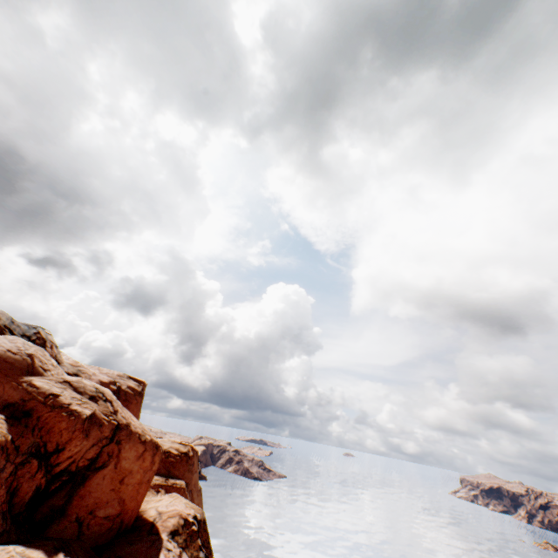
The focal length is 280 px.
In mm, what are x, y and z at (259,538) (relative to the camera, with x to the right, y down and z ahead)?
(-4750, 62812, 67562)

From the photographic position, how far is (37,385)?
23.3 metres

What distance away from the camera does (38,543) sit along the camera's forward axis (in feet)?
54.1

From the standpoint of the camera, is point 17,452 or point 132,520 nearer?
point 17,452

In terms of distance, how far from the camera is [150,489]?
39.5 metres

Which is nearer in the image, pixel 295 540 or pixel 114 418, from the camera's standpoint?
pixel 114 418

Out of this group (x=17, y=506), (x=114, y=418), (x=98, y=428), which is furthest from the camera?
(x=114, y=418)

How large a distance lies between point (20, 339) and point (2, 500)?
1377 centimetres

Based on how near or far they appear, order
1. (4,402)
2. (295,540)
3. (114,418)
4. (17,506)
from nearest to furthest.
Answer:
(17,506), (4,402), (114,418), (295,540)

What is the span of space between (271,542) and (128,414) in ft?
200

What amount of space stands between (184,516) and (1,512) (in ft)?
58.1

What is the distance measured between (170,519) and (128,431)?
1014 cm

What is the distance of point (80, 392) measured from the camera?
2675 centimetres

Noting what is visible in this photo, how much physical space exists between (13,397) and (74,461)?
7.02m

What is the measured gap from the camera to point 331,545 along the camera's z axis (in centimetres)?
7100

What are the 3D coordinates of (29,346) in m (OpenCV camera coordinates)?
(-23.40, 6.33, 26.14)

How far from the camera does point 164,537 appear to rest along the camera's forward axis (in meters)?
26.5

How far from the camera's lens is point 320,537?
74688 millimetres

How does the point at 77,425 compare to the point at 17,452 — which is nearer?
the point at 17,452

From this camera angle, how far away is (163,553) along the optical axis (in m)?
24.5

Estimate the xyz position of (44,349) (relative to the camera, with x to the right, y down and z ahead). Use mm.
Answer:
(-23848, 7150, 28422)

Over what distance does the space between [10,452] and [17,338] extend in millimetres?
11219

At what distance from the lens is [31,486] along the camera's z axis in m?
20.0
